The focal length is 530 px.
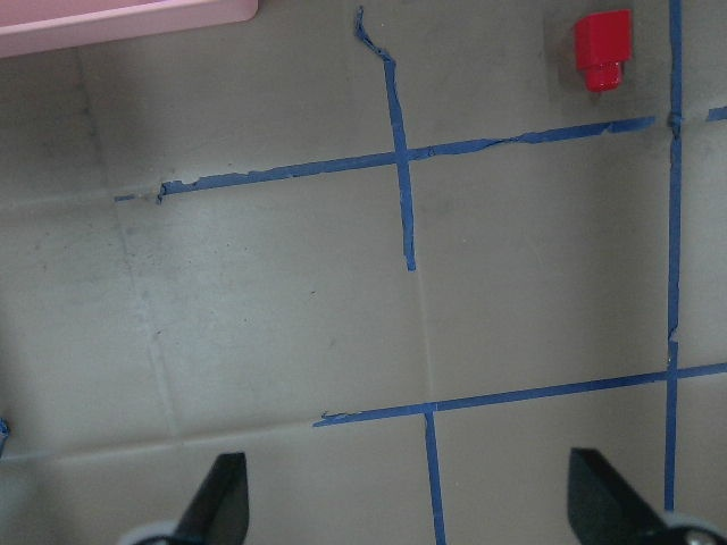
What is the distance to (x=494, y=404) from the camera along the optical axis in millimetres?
514

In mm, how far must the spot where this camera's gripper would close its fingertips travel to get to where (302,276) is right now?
329

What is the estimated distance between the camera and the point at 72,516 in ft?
1.743

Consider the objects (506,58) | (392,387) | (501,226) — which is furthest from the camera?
(392,387)

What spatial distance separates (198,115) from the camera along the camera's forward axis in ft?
1.448

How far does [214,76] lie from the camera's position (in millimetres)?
435

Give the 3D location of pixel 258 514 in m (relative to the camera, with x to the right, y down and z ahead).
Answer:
(-0.109, 0.247, 0.537)

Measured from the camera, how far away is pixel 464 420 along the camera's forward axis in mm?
517

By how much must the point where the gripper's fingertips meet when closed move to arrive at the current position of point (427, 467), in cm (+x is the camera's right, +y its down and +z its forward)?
(5.0, 13.7, 36.8)

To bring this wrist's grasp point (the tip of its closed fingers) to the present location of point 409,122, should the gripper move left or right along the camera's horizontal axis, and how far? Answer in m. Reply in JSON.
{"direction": "right", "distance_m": 0.025}

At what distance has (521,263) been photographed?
48.0 cm

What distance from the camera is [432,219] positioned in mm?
468

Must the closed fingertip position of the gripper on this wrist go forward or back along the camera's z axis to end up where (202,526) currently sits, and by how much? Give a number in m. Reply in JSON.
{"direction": "back", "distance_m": 0.050}

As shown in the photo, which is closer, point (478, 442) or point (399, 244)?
point (399, 244)

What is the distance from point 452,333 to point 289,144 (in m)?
0.226

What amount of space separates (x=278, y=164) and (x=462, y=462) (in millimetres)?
340

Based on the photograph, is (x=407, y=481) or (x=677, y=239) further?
(x=407, y=481)

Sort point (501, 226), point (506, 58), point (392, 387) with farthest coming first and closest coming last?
point (392, 387) > point (501, 226) > point (506, 58)

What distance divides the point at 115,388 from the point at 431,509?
33.4 centimetres

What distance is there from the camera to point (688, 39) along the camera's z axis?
17.24 inches

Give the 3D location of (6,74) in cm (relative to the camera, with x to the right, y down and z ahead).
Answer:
(-29.5, -16.2, 42.9)

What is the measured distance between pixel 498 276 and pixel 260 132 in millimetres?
245

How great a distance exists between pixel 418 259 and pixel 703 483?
38.6cm

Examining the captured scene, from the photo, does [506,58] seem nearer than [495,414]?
Yes

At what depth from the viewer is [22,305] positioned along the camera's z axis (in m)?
0.477

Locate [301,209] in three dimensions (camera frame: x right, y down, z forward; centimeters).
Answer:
(-5.6, -5.5, 46.3)

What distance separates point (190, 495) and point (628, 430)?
0.443 m
